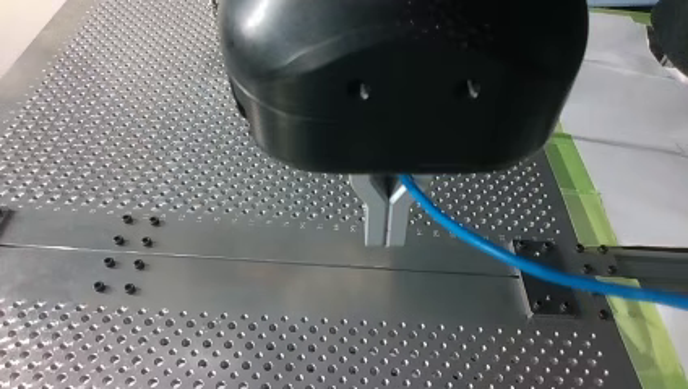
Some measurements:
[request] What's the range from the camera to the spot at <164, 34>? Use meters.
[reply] 0.827 m
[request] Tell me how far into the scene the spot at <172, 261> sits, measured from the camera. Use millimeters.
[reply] 530 mm
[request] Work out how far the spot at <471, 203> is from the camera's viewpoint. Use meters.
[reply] 0.628 m
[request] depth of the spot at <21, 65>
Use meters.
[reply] 0.738 m
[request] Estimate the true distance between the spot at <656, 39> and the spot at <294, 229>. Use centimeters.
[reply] 89.3 cm
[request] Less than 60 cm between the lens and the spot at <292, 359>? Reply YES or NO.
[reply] YES
